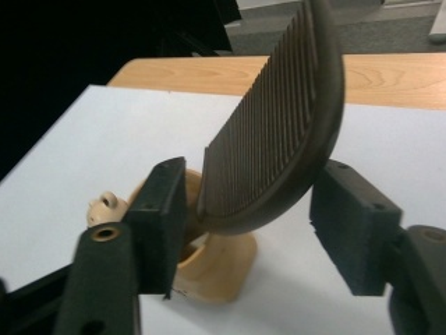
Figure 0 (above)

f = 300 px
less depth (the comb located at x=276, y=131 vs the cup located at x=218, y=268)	comb
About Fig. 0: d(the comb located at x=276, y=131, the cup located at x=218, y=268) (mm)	132
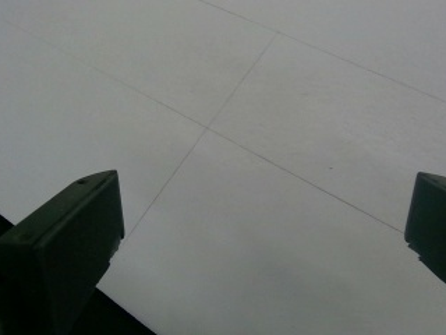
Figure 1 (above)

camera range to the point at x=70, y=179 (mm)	188
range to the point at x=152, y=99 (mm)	206
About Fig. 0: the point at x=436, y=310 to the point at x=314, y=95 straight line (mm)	48
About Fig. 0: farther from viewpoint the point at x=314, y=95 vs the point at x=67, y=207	point at x=67, y=207
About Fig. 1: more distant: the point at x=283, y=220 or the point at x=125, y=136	point at x=125, y=136
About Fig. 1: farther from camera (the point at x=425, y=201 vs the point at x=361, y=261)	point at x=361, y=261
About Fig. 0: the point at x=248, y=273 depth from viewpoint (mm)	219
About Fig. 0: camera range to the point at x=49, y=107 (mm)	1065
